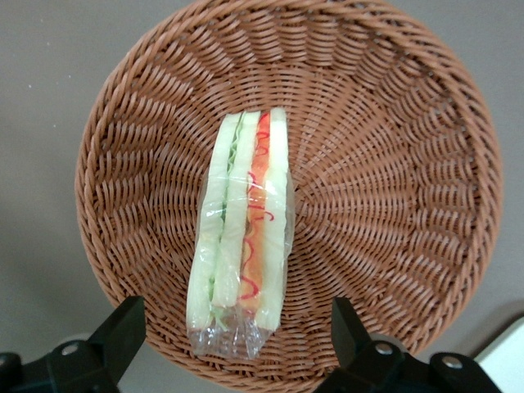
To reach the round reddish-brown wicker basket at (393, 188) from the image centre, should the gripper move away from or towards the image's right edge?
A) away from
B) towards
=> B
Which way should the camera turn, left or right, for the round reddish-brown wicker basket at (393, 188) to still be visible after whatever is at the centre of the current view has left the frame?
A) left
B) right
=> B
